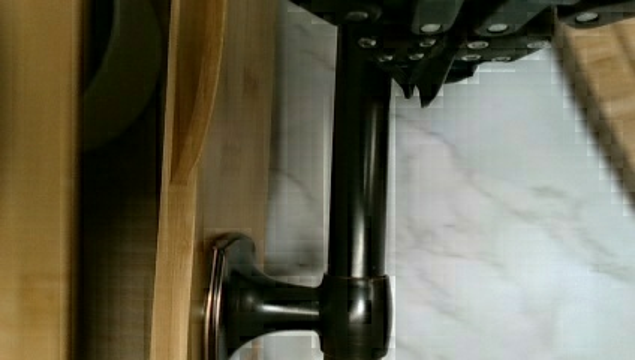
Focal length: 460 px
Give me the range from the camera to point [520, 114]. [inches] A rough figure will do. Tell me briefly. The camera sees point [520, 114] at a depth of 10 in.
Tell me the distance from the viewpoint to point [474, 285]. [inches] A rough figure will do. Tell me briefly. Measured from the camera, point [474, 285] is 10 in away.
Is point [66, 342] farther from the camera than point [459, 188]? no
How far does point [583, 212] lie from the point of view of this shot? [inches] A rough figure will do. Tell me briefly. The camera sees point [583, 212] at a depth of 10 in.
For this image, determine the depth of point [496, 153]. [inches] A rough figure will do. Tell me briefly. The range from the camera to point [496, 153] is 10 in.
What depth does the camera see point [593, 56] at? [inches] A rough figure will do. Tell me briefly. The estimated depth of point [593, 56] from the camera is 9 in.
